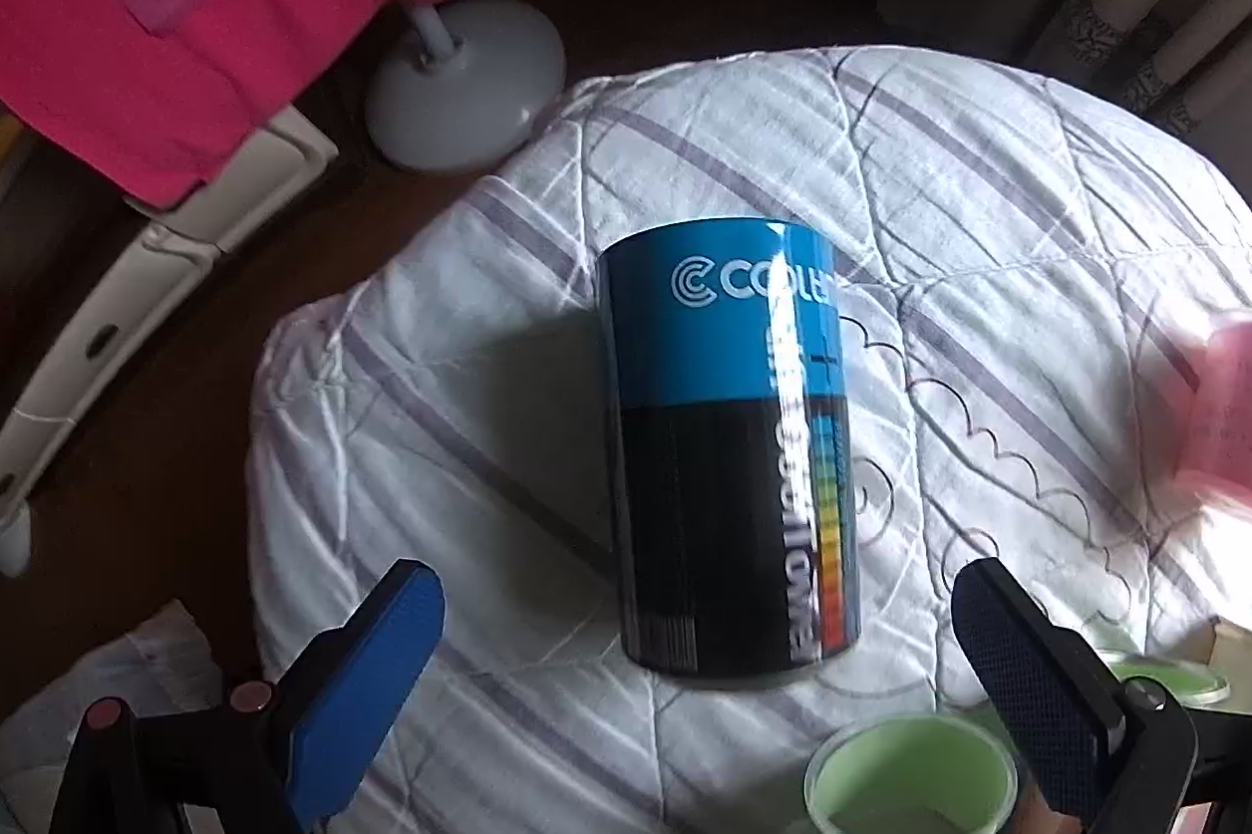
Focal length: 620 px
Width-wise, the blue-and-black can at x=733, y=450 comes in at 2.3 inches.
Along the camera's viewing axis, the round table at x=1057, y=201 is 7.8 inches out.
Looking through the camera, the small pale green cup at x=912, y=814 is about 6.2 inches away.
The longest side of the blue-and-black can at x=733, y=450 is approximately 4.2 inches.
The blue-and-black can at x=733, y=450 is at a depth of 5.2 inches.
